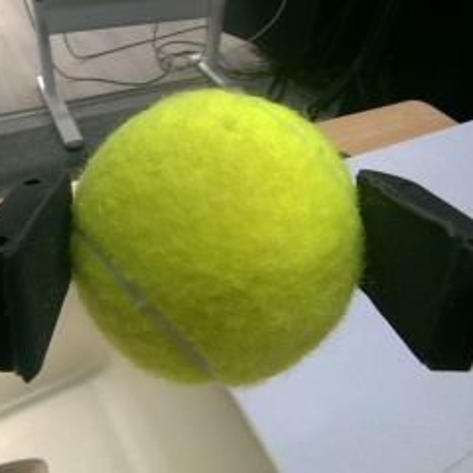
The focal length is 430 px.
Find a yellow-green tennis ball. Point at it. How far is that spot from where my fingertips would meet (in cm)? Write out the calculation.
Where the fingertips would meet: pixel (203, 217), depth ≈ 10.8 cm
Yellow-green tennis ball: pixel (217, 225), depth ≈ 6.6 cm
Ahead = object depth - fingertip depth = 6.6 - 10.8 = -4.2 cm
Right of the fingertips ≈ 0.0 cm
Down from the fingertips ≈ 0.3 cm
Straight-line distance = sqrt(ahead^2 + right^2 + down^2) = sqrt((-4.2)^2 + 0.0^2 + 0.3^2) = 4.2 cm
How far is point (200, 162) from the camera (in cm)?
6.7
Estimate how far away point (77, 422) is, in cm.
28.4
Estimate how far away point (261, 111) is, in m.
0.074
